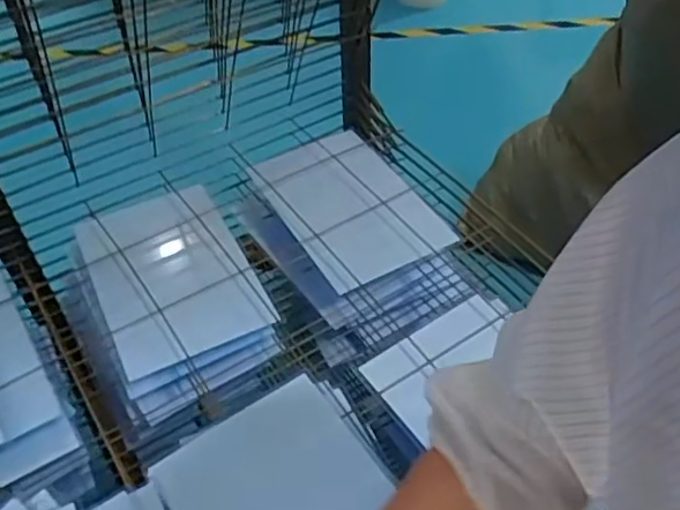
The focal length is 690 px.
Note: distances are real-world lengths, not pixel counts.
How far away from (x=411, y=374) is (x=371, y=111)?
0.471 meters

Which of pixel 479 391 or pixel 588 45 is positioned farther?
pixel 588 45

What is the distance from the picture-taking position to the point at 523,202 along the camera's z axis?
1.446 metres

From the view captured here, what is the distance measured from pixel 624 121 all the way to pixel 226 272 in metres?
0.865

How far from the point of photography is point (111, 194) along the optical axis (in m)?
0.916

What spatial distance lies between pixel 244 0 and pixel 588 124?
76.3 centimetres

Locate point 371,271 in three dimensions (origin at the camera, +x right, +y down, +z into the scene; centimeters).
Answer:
(3.7, 2.0, 81.6)

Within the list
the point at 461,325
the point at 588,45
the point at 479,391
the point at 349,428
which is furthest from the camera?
the point at 588,45

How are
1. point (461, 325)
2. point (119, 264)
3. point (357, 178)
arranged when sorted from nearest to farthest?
point (461, 325) → point (119, 264) → point (357, 178)

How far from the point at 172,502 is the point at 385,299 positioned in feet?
1.091

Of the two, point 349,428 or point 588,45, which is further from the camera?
point 588,45

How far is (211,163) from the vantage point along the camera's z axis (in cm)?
97.9

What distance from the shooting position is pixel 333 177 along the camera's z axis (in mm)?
932

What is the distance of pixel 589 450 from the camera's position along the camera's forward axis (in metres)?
0.295

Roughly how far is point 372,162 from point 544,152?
54.7cm

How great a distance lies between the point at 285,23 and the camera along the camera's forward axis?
2.942ft

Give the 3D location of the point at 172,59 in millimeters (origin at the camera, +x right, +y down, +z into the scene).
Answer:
(-200, -234, 837)

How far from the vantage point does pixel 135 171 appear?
91.8 centimetres

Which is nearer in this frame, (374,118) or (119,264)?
(119,264)

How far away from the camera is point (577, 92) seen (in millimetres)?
1301

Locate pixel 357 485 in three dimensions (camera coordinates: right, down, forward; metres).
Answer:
(0.017, 0.222, 0.669)

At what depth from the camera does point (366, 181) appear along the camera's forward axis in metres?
0.922

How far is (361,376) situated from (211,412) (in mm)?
180
